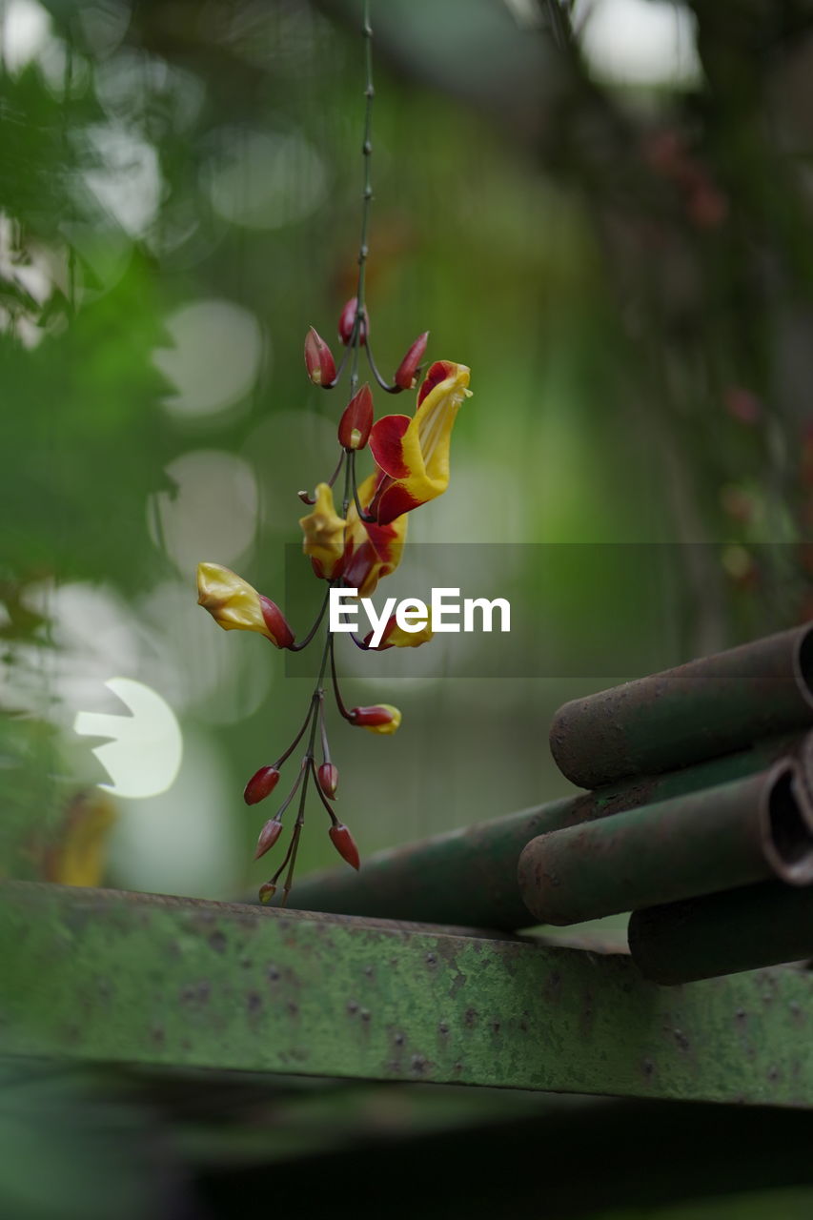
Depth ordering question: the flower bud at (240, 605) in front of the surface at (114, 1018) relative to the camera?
No
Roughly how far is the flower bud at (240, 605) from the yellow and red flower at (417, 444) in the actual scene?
79 mm
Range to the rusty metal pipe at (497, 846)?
702 mm
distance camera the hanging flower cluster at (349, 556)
675 mm
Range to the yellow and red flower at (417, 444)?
656 mm
